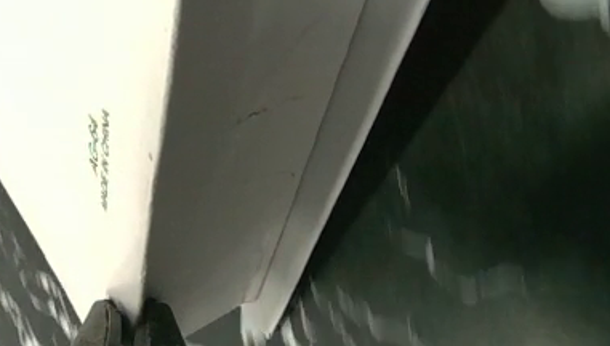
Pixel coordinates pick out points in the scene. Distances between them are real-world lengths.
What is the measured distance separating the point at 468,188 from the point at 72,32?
0.251 ft

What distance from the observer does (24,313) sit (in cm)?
31.2

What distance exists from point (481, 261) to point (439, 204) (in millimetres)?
13

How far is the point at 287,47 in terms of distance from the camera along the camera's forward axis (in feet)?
0.355

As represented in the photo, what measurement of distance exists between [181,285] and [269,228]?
2.4 centimetres

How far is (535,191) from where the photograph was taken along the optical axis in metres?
0.128

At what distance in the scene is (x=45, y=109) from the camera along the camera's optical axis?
5.30 inches

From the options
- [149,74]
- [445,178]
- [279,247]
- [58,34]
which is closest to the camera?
[149,74]

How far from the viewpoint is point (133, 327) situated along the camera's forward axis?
4.89 inches

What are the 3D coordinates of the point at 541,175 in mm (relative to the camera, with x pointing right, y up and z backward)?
(39, -1, -127)

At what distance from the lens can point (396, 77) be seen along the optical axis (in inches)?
5.56

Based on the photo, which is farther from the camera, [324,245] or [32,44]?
[324,245]

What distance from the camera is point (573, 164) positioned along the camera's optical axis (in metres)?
0.122

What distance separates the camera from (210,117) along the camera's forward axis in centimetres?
10.6

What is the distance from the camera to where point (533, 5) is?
121mm

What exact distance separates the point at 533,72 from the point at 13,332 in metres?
0.295

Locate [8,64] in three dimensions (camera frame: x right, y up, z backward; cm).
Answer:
(-6.4, 2.4, -14.3)

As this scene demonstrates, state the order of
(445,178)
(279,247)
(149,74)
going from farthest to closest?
(279,247)
(445,178)
(149,74)

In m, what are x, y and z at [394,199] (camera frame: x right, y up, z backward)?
(0.018, -0.006, -0.149)

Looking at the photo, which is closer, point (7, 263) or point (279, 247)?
point (279, 247)

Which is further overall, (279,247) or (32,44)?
(279,247)

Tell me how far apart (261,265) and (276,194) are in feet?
0.092
